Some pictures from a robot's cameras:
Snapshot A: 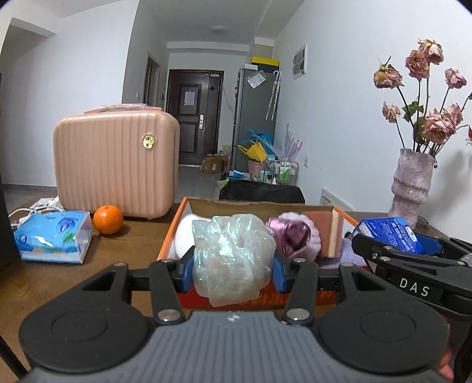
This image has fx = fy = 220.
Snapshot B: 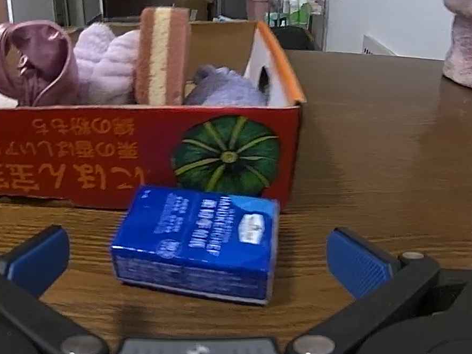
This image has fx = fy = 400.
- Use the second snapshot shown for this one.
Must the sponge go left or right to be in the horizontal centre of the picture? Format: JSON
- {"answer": "right"}
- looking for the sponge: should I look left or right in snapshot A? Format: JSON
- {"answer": "right"}
